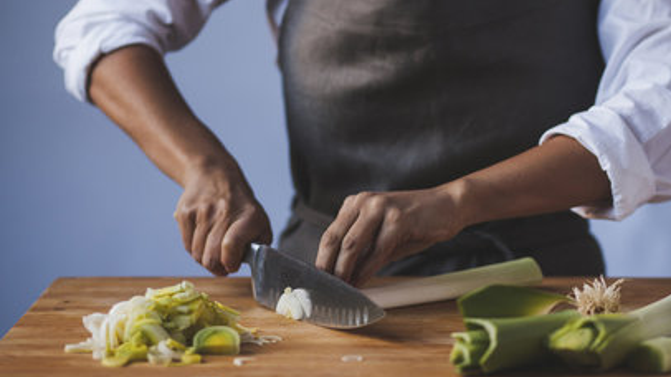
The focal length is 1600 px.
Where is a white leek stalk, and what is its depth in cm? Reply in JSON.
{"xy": [455, 283], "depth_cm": 174.3}
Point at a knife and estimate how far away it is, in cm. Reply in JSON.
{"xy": [314, 283], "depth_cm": 165.7}
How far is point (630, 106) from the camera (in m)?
1.84
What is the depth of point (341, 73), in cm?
202.5
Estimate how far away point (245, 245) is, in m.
1.77
